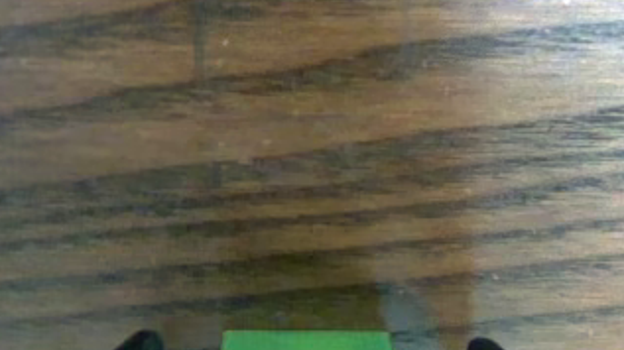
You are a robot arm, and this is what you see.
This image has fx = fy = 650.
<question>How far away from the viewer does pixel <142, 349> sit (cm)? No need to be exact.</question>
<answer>8</answer>
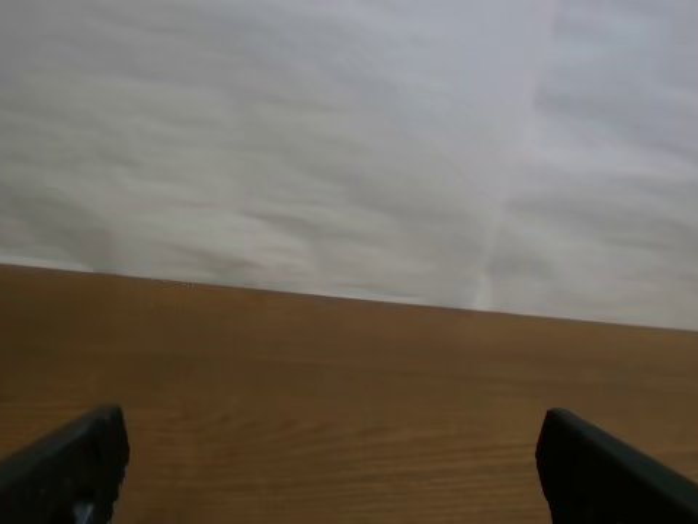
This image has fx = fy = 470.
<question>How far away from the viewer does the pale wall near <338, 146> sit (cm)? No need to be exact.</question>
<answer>60</answer>
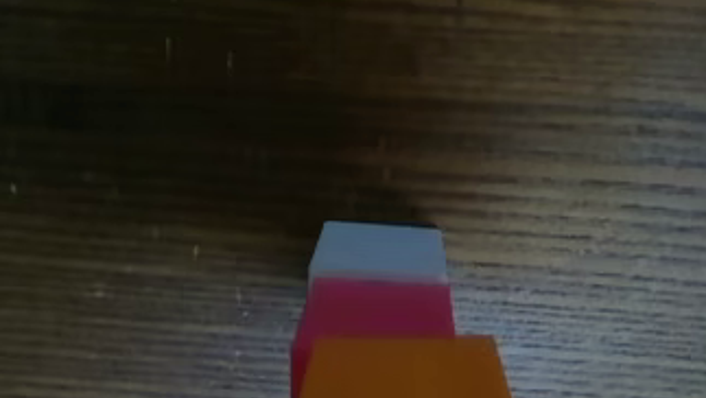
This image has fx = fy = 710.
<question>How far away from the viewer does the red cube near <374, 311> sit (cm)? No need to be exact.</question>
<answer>12</answer>
